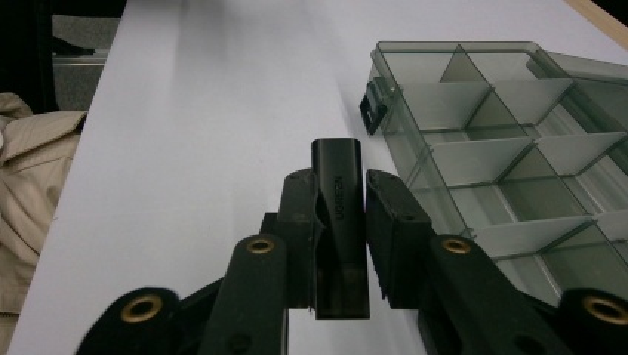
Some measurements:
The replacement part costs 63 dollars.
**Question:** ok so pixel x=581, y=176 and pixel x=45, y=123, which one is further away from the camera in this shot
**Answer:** Pixel x=45, y=123.

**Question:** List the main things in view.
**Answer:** black gripper, small black device, clear divided box, white table, beige fabric

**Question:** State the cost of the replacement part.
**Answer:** 63 dollars

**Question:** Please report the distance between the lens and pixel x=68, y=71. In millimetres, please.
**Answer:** 1212mm.

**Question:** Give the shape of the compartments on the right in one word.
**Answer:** rectangular

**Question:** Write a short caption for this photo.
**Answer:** Gripper holding a small black device

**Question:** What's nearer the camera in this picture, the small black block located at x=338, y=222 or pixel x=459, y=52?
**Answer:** The small black block located at x=338, y=222.

